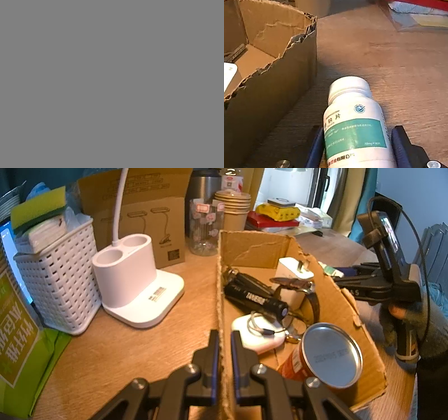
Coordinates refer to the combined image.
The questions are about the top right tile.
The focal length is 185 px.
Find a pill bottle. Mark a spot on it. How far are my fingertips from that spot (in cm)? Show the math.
Where the fingertips would meet: at (359, 132), depth ≈ 12.9 cm
Pill bottle: at (357, 140), depth ≈ 9.7 cm
Forward = object depth − fingertip depth = 9.7 − 12.9 = -3.2 cm
Right of the fingertips ≈ -0.1 cm
Down from the fingertips ≈ -0.4 cm
Distance = √(forward² + right² + down²) = √((-3.2)² + (-0.1)² + (-0.4)²) = 3.2 cm
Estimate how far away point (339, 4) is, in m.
0.287
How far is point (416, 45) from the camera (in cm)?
23.2
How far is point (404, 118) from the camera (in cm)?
15.9
